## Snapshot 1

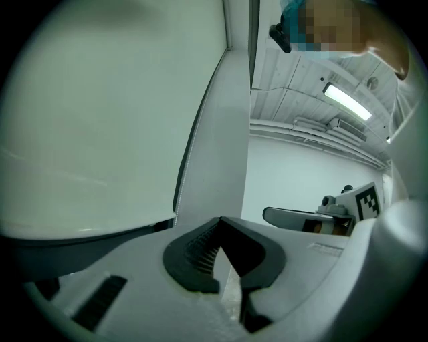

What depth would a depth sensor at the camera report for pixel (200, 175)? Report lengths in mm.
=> From the lens, pixel (200, 175) is about 345 mm away.
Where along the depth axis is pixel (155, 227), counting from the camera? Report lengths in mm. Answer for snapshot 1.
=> Pixel (155, 227) lies at roughly 287 mm from the camera.
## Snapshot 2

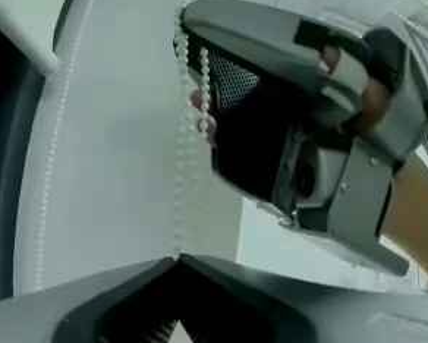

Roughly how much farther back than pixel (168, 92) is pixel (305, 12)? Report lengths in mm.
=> The depth gap between pixel (168, 92) and the farther pixel (305, 12) is 1433 mm.
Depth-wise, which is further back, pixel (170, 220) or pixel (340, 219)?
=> In terms of distance to the camera, between pixel (170, 220) and pixel (340, 219) the larger belongs to pixel (170, 220).
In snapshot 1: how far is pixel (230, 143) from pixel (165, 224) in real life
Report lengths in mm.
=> Pixel (165, 224) and pixel (230, 143) are 362 mm apart.
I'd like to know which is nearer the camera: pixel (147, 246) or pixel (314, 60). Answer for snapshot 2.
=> Between pixel (147, 246) and pixel (314, 60), the lens is nearest to pixel (314, 60).
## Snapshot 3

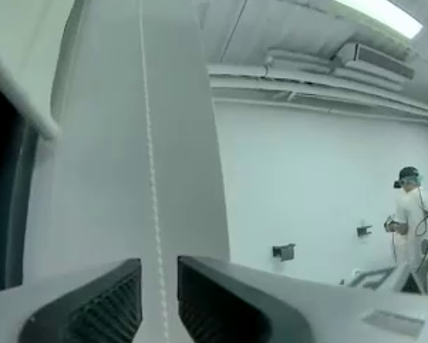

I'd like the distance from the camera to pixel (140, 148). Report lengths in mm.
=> The estimated depth of pixel (140, 148) from the camera is 237 mm.
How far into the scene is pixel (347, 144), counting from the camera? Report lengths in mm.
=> Along the camera's viewing axis, pixel (347, 144) is 2439 mm out.
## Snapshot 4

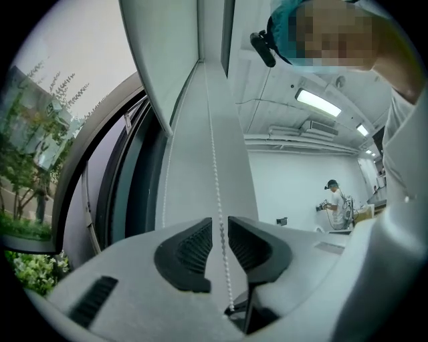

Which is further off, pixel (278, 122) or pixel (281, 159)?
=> Of pixel (278, 122) and pixel (281, 159), the one farther from the camera is pixel (281, 159).
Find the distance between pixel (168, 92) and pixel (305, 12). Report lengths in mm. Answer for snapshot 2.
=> The estimated distance from pixel (305, 12) to pixel (168, 92) is 2114 mm.
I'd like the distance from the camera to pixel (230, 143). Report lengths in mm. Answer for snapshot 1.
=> Pixel (230, 143) is at a depth of 360 mm.
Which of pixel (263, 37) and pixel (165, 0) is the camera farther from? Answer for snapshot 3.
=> Of pixel (263, 37) and pixel (165, 0), the one farther from the camera is pixel (263, 37).
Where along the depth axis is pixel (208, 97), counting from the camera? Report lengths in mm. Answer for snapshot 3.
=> In camera coordinates, pixel (208, 97) has a depth of 284 mm.
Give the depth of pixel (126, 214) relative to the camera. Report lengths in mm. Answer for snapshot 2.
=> From the look of it, pixel (126, 214) is 197 mm from the camera.
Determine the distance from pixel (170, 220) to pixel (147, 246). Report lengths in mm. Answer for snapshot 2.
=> As the crow flies, pixel (170, 220) to pixel (147, 246) is 34 mm.
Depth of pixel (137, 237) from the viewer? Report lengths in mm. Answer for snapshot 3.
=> The estimated depth of pixel (137, 237) from the camera is 211 mm.
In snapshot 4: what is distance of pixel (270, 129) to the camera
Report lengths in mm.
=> The camera's distance to pixel (270, 129) comes out to 1606 mm.
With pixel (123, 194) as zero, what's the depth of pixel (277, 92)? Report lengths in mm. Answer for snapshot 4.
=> The difference in camera distance, pixel (277, 92) minus pixel (123, 194), is 1013 mm.
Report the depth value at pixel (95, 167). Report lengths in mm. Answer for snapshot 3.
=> Relative to the camera, pixel (95, 167) sits at a depth of 215 mm.
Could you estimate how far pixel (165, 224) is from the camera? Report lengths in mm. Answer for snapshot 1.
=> Measured from the camera, pixel (165, 224) is 296 mm away.
